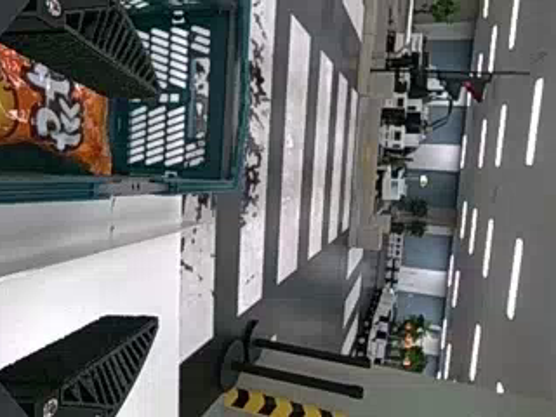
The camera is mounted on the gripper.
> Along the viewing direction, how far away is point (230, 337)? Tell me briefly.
Roughly 2.53 meters from the viewpoint.
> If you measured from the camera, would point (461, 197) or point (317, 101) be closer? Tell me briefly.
The nearer one is point (317, 101).
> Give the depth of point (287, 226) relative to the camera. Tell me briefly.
I'd estimate 3.42 meters.
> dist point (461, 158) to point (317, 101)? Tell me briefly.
Around 11.66 meters.
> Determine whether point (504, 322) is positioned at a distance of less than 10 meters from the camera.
yes
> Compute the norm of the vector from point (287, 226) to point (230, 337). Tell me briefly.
It's about 1.20 meters.
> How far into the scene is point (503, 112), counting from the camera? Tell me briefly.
That's 7.70 meters.
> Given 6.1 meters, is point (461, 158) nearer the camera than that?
no
